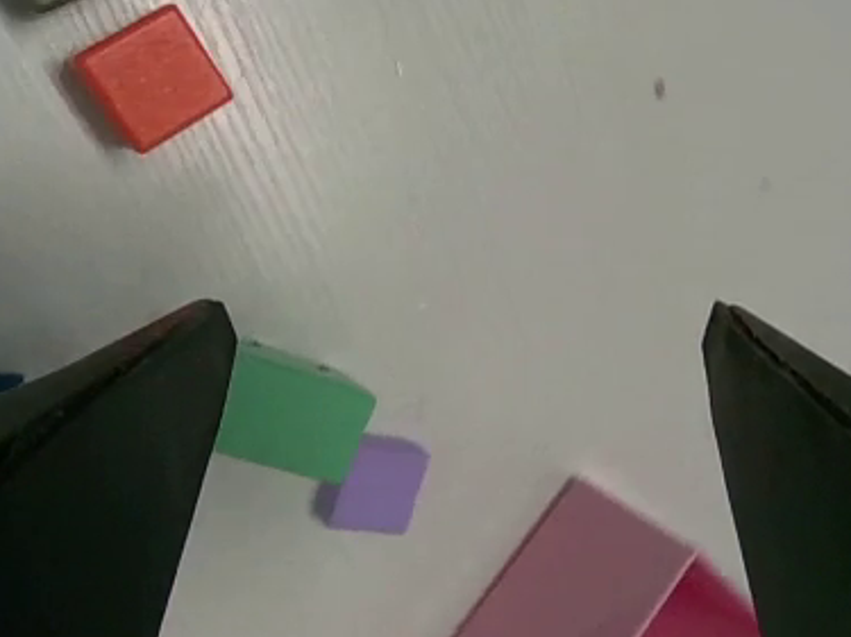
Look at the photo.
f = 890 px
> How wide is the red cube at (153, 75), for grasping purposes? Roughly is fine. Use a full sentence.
Width-wise, the red cube at (153, 75) comes in at 3cm.
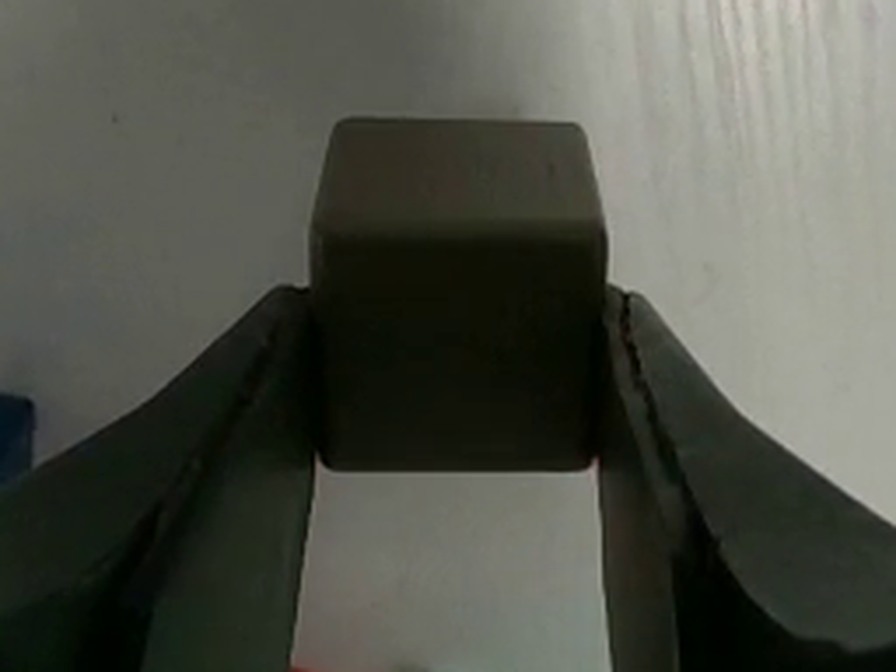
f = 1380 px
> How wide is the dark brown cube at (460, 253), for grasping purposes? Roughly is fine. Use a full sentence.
Width-wise, the dark brown cube at (460, 253) comes in at 3cm.
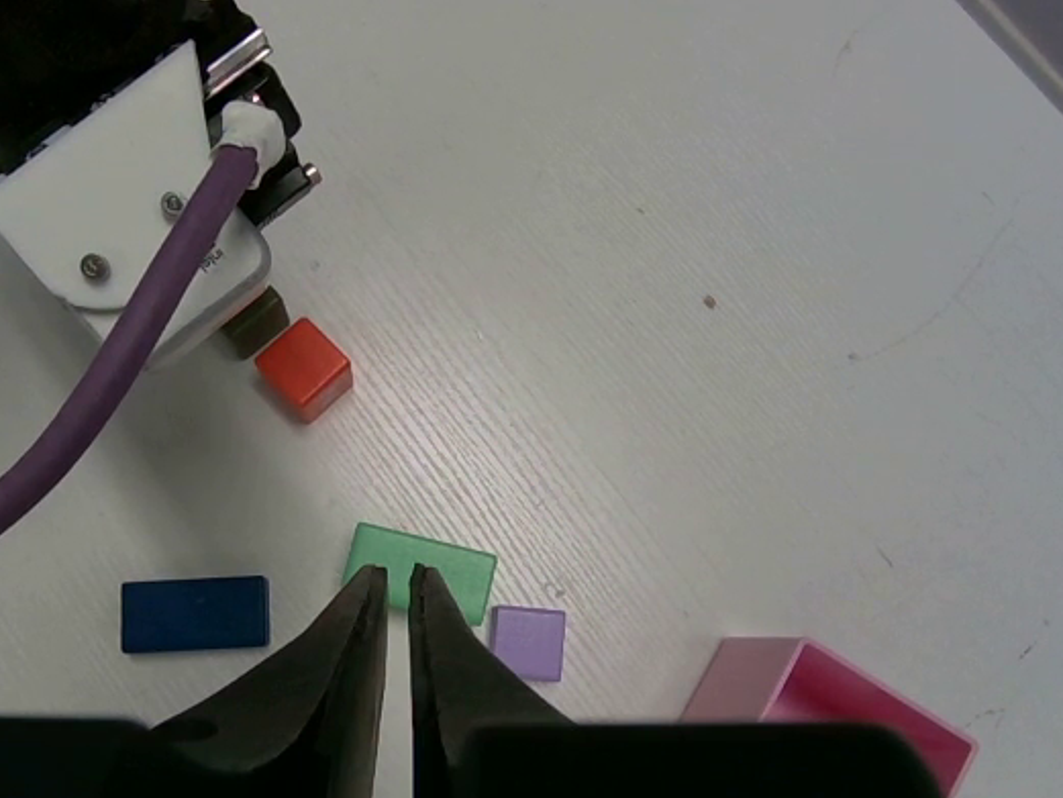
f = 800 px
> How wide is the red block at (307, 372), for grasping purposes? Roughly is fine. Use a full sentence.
Width-wise, the red block at (307, 372) comes in at 3cm.
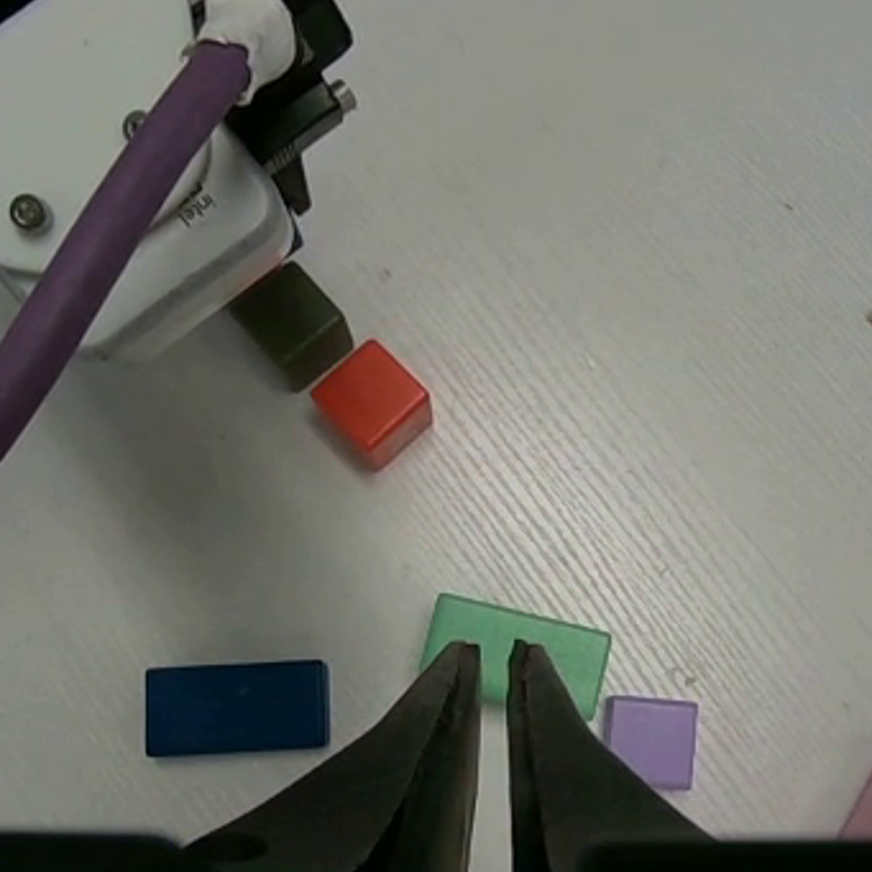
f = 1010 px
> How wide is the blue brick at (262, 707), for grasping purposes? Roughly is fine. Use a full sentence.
Width-wise, the blue brick at (262, 707) comes in at 3cm.
